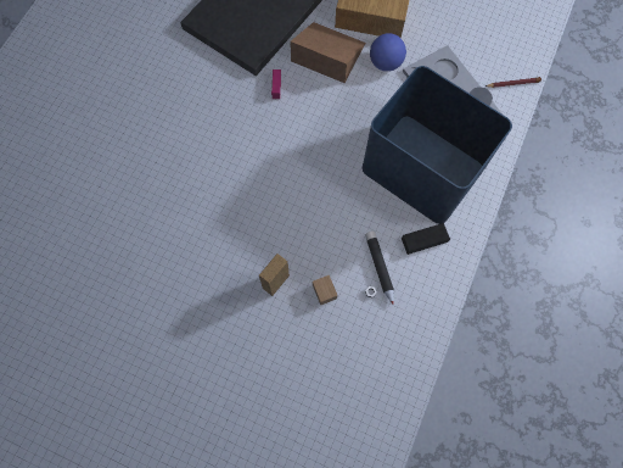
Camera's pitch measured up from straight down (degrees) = 19 deg
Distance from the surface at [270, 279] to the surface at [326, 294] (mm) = 107 mm
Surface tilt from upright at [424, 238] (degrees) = 89 deg
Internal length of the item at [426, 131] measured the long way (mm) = 172 mm
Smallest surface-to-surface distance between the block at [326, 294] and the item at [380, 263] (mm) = 75 mm
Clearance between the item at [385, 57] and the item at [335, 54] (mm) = 21 mm
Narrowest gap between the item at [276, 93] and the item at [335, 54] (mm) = 37 mm
